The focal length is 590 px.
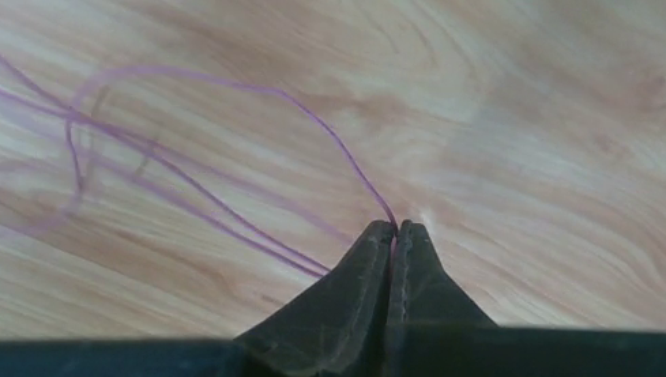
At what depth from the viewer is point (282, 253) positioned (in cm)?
19.9

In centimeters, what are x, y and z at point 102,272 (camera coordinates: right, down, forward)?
(-7.6, 2.8, 20.9)

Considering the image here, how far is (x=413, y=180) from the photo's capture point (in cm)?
18.0

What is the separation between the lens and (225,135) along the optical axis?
0.177 m

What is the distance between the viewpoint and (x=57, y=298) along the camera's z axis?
216 mm

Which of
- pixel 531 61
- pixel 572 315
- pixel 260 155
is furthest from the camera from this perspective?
pixel 572 315

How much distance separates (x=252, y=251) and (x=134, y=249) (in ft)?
0.127

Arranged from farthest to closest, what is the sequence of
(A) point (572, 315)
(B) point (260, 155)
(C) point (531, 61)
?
(A) point (572, 315)
(B) point (260, 155)
(C) point (531, 61)

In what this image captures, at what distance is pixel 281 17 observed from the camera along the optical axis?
0.514ft

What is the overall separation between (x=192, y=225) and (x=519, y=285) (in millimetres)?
112

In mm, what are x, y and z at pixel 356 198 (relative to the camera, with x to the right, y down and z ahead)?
(8, 3, 186)

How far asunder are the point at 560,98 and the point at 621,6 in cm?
3.0

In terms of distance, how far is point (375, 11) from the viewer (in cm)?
15.4

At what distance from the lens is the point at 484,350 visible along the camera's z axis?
0.107 feet

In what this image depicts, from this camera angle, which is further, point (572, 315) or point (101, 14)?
point (572, 315)

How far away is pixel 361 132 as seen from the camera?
6.82 inches

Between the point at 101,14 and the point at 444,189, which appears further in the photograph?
the point at 444,189

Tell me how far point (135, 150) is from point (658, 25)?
0.506 feet

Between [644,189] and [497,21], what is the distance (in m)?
0.076

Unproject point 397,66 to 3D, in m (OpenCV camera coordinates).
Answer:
(0.018, -0.034, 0.161)

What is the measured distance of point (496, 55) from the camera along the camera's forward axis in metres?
0.157

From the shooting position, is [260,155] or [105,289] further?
[105,289]

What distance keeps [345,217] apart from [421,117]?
42 millimetres
